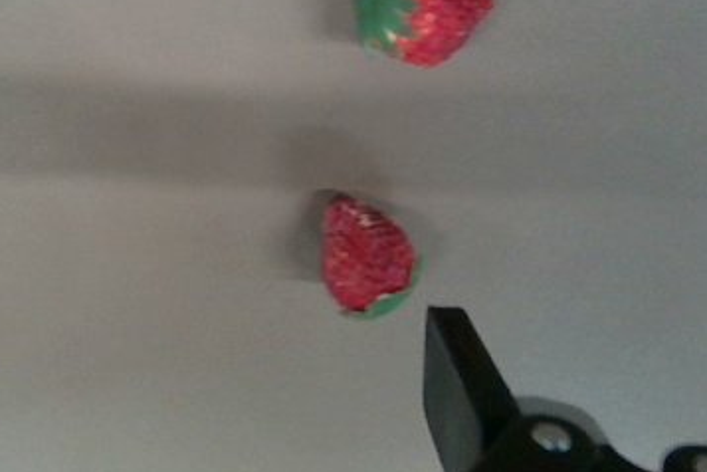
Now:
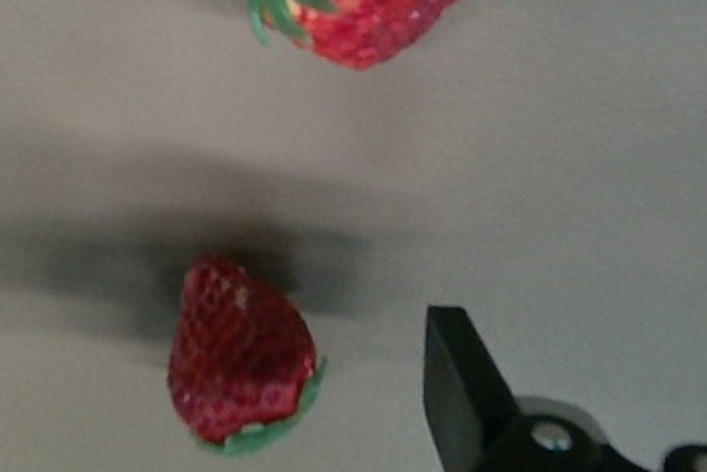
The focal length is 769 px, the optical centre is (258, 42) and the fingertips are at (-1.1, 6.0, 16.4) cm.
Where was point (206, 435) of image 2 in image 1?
[353, 305]
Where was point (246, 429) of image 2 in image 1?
[379, 297]
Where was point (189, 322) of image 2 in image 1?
[332, 238]
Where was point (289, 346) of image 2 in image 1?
[399, 246]
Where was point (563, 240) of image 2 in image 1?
[565, 162]
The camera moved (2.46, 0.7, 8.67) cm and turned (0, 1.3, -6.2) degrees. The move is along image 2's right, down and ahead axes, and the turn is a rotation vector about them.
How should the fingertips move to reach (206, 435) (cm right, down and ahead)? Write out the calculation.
Same point in image 1: (353, 305)
Lens distortion: small
Corrected for the turn = (353, 305) rotated by (0, -1.3, 6.2) degrees = (307, 312)
Shift in y = 312 - 435 = -123 px
Pixels from centre = 312 - 42 = 270 px
Depth = (focal length * move down - pixels from centre * move ahead) / shift = (769 * 0.7 - 270 * 8.67) / (-123) = (538.3 - 2340.9) / (-123) = -1802.6 / (-123) = 14.7 cm
Right of the camera = (x - centre x) * depth / focal length = (206 - 258) * 14.7 / 769 = -1.0 cm
Down from the camera = (y - centre y) * depth / focal length = (435 - 42) * 14.7 / 769 = 7.5 cm
From the fingertips = (right, down, depth) - fingertips = (-1.0, 7.5, 14.7) - (-1.1, 6.0, 16.4) = (0.1, 1.5, -1.7) cm
Between the fingers? maybe
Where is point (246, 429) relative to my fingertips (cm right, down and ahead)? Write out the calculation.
Same point in image 1: (379, 297)
Lens distortion: small
Corrected for the turn = (379, 297) rotated by (0, -1.3, 6.2) degrees = (333, 307)
Shift in y = 307 - 429 = -122 px
Pixels from centre = 307 - 42 = 265 px
Depth = (focal length * move down - pixels from centre * move ahead) / shift = (769 * 0.7 - 265 * 8.67) / (-122) = (538.3 - 2297.55) / (-122) = -1759.25 / (-122) = 14.4 cm
Right of the camera = (x - centre x) * depth / focal length = (246 - 258) * 14.4 / 769 = -0.2 cm
Down from the camera = (y - centre y) * depth / focal length = (429 - 42) * 14.4 / 769 = 7.2 cm
From the fingertips = (right, down, depth) - fingertips = (-0.2, 7.2, 14.4) - (-1.1, 6.0, 16.4) = (0.9, 1.2, -2.0) cm
Between the fingers? maybe
